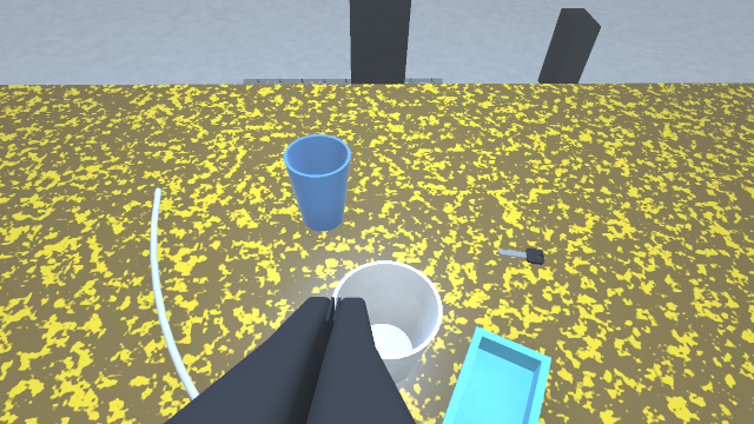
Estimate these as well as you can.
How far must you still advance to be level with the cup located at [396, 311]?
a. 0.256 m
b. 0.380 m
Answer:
a.
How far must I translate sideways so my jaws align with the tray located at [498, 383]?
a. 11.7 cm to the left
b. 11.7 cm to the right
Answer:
b.
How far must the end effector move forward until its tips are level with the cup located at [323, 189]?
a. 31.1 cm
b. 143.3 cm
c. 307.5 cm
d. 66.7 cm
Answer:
a.
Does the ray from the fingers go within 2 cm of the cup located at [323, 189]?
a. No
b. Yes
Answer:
a.
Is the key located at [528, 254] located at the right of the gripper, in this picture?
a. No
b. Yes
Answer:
b.
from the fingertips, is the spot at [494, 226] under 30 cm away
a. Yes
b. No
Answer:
b.
